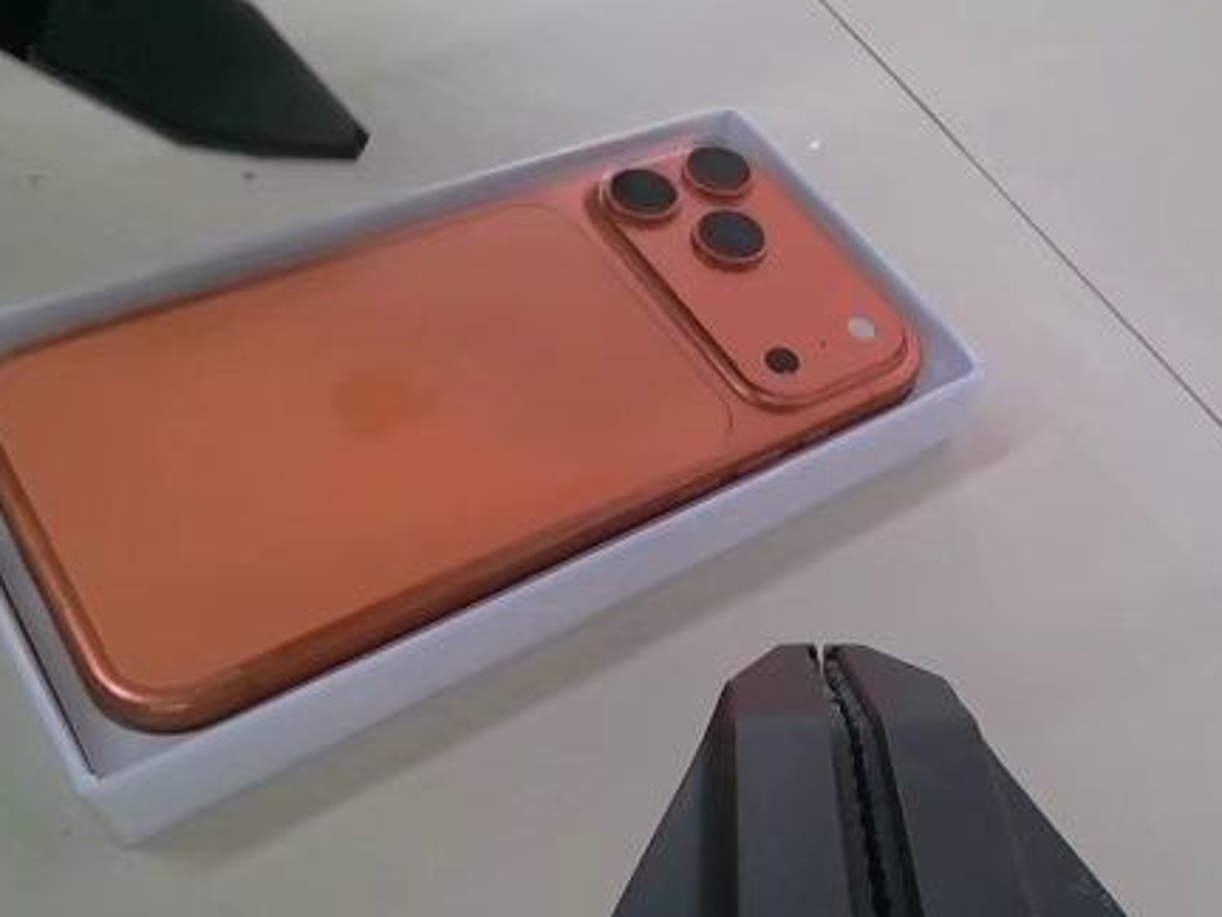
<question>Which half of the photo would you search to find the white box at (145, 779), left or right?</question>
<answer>Left</answer>
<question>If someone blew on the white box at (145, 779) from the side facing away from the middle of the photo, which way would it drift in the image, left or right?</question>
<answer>Right</answer>
